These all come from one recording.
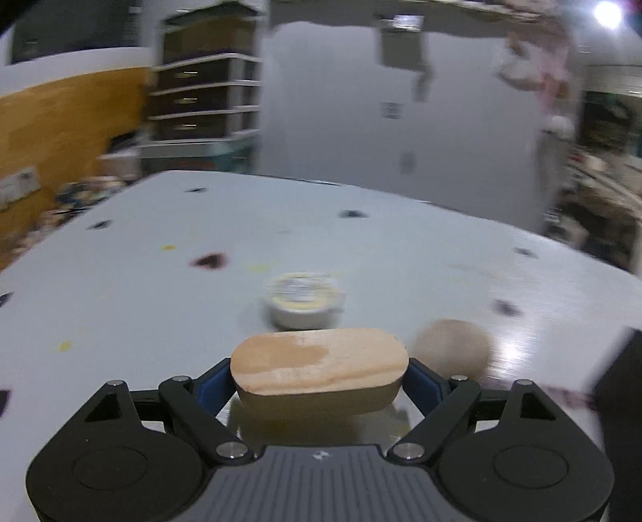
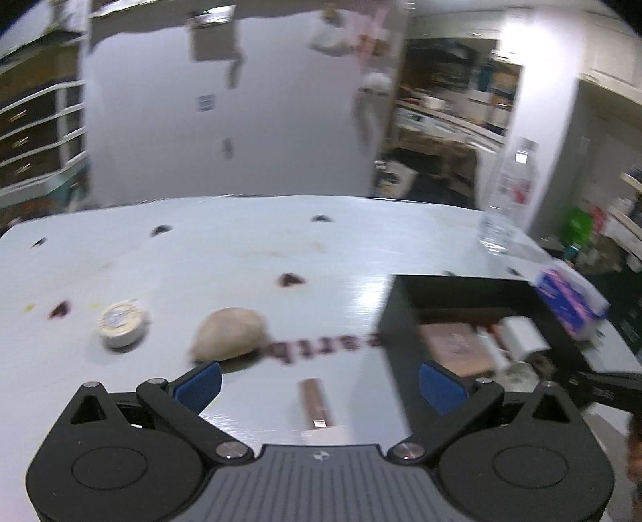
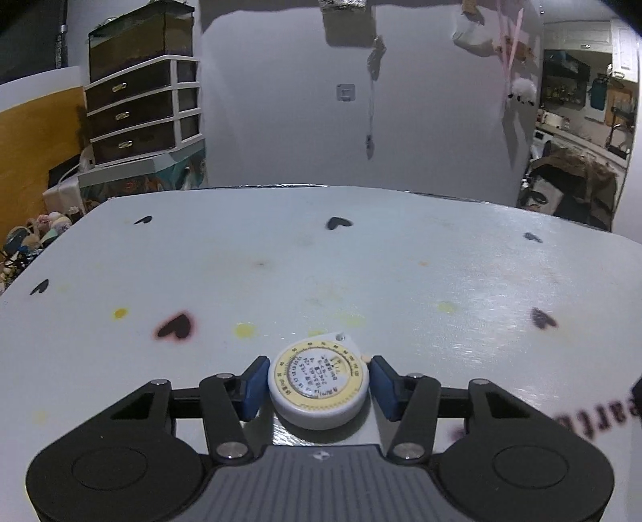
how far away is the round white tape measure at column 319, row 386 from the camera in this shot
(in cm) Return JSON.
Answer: {"estimate_cm": 13.9}
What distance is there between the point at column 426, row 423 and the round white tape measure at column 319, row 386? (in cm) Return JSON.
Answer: {"estimate_cm": 7.4}
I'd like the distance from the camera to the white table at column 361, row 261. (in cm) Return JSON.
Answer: {"estimate_cm": 26.8}
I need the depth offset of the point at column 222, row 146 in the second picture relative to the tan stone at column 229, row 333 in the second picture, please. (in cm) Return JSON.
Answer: {"estimate_cm": 68.2}
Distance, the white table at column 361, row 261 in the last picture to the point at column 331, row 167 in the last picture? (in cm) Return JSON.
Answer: {"estimate_cm": 75.2}
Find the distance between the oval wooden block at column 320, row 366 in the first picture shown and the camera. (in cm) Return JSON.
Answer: {"estimate_cm": 12.3}
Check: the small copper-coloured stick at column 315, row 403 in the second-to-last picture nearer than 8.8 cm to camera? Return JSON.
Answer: {"estimate": false}
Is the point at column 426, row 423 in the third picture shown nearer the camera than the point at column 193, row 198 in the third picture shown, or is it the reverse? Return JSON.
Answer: {"estimate": "point at column 426, row 423 in the third picture shown"}
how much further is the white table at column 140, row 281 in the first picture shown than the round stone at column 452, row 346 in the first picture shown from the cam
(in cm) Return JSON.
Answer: {"estimate_cm": 7.4}
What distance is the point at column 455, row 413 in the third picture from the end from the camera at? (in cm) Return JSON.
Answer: {"estimate_cm": 7.5}
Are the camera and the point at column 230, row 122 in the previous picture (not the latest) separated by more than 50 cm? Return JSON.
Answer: {"estimate": true}
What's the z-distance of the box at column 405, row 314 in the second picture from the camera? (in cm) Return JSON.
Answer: {"estimate_cm": 23.8}
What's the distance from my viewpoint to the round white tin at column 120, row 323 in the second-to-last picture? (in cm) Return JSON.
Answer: {"estimate_cm": 24.2}
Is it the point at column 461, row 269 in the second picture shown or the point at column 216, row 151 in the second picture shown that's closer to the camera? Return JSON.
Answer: {"estimate": "point at column 461, row 269 in the second picture shown"}
